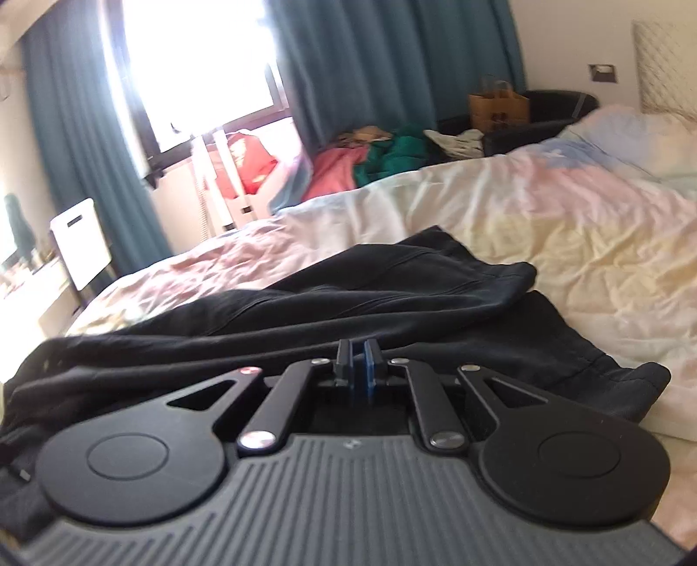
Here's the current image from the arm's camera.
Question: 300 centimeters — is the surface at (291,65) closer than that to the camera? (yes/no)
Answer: Yes

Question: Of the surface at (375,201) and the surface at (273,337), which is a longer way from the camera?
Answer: The surface at (375,201)

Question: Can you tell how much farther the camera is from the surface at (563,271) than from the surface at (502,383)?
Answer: Approximately 30.8 centimeters

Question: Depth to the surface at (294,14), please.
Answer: Approximately 123.8 centimeters

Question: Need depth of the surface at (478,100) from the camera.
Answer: Approximately 140.5 centimeters

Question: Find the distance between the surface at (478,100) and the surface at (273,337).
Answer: Approximately 158.4 centimeters

